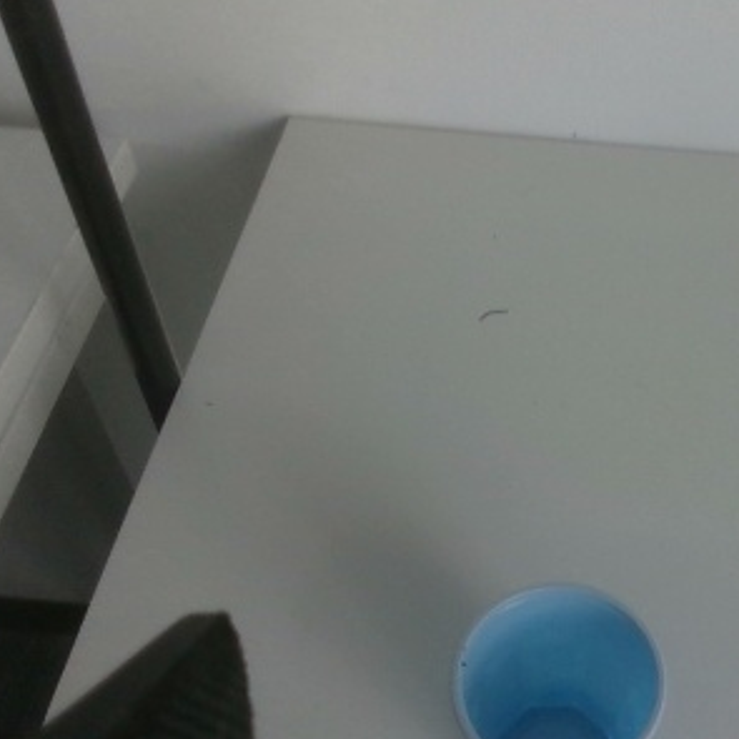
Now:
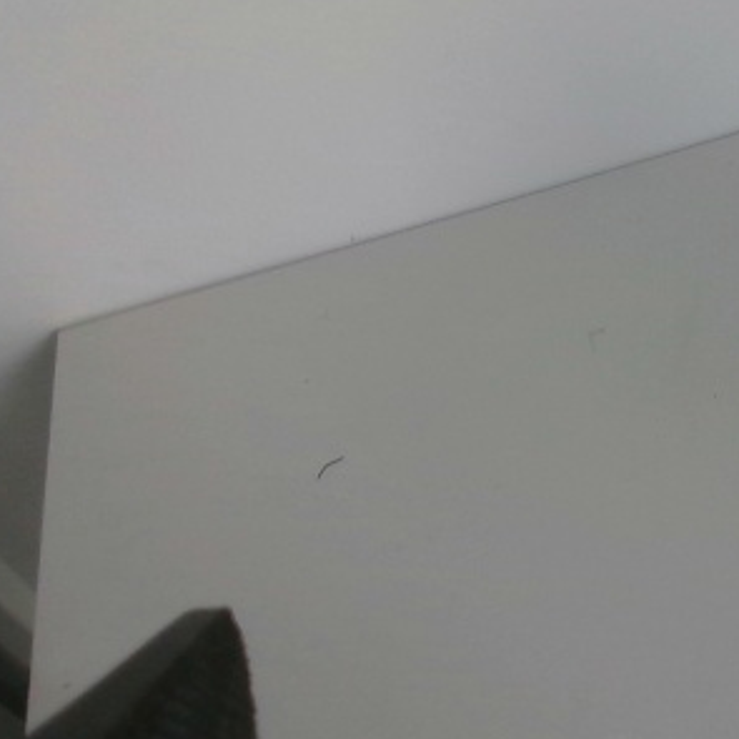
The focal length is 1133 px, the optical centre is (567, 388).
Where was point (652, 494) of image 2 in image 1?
out of view
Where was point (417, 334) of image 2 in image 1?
[607, 233]
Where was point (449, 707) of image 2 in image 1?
[539, 549]
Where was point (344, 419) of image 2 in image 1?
[520, 280]
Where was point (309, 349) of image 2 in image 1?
[507, 211]
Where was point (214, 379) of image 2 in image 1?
[415, 205]
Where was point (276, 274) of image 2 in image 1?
[497, 138]
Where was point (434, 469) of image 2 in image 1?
[587, 351]
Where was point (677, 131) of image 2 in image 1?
out of view
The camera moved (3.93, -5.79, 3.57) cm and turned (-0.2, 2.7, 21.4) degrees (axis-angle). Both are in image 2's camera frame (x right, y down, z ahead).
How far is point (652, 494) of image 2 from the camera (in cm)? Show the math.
In image 1: out of view, so can't triangulate
Depth ≈ 52.2 cm
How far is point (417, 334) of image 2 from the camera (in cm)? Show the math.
In image 1: (607, 233)
Lens distortion: small
With the camera's turn undone = (607, 233) rotated by (0.2, -2.7, -21.4) degrees = (495, 235)
Shift in y = 235 − 334 = -99 px
Pixels from centre = 235 − 388 = -153 px
Depth = (focal length × move down − pixels from centre × move ahead) ÷ shift = (1133 × (-5.79) − (-153) × 3.57) ÷ (-99) = (-6560.07 − (-546.21)) ÷ (-99) = -6013.86 ÷ (-99) = 60.7 cm
